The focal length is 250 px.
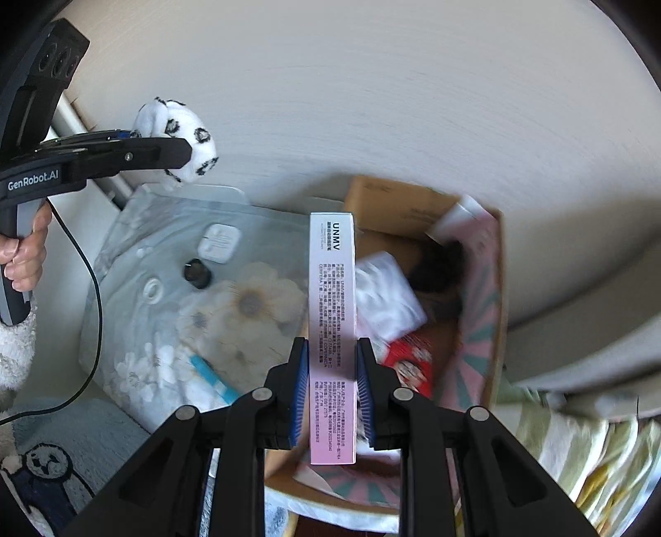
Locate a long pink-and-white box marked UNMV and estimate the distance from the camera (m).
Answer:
(333, 331), 0.121 m

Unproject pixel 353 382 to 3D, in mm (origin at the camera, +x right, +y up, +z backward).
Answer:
(11, -51, -115)

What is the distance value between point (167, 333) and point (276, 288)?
17.5 cm

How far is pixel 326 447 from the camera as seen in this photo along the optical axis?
0.344 feet

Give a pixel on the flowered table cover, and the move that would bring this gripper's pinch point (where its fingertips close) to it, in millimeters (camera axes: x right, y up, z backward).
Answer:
(136, 331), offset (-298, -47, -168)

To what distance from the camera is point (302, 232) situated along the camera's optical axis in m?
0.378

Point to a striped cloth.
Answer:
[578, 455]

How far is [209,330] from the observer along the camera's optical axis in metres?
0.307

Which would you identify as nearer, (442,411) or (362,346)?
(442,411)

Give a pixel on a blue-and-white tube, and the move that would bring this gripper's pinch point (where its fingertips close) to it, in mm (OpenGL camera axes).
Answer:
[215,378], offset (-148, -93, -150)

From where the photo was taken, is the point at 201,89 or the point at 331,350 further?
the point at 201,89

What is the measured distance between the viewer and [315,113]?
27.2cm

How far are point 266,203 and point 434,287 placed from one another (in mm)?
308

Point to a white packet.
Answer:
(388,298)

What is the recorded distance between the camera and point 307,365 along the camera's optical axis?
113mm

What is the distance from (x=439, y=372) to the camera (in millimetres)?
262

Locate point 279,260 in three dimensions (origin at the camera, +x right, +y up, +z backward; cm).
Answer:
(-7.4, 2.3, -35.5)

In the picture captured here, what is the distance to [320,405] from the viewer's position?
11.1cm

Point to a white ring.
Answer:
[152, 291]

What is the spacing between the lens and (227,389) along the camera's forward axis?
0.901 feet

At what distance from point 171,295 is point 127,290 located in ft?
0.322

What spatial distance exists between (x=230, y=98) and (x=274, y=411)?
1.241ft
